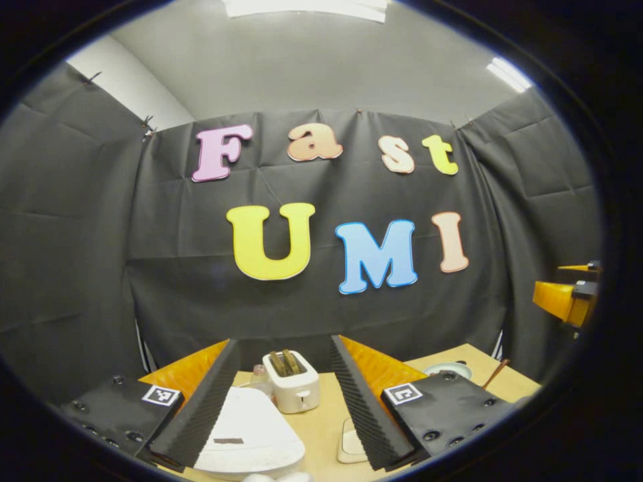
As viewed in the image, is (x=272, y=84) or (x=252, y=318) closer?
(x=252, y=318)

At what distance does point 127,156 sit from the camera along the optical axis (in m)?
0.65

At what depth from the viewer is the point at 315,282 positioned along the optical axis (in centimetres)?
83.0

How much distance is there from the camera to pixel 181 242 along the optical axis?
0.76 meters

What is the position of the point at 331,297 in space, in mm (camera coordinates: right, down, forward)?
(45, 257, 836)

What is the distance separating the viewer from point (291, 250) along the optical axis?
2.727ft

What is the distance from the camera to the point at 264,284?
2.602 feet

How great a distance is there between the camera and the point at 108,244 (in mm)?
559

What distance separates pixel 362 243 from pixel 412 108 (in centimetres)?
214.9

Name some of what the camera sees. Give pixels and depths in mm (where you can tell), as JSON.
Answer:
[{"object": "white rice cooker", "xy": [246, 435]}, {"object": "white toaster", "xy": [293, 388], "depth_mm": 434}, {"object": "small bottle", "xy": [258, 376], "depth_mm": 524}]

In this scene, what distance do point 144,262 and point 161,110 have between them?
76.54 inches

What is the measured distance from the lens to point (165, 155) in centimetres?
79.5

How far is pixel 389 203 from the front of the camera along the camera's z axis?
0.92 meters

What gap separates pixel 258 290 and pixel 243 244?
0.21 metres

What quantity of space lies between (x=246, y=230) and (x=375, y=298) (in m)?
0.61

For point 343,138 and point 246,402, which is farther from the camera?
point 343,138

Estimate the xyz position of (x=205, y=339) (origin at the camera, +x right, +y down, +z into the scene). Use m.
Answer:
(-0.467, 0.477, 0.716)

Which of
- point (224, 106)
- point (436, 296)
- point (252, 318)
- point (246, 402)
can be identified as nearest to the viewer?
point (246, 402)
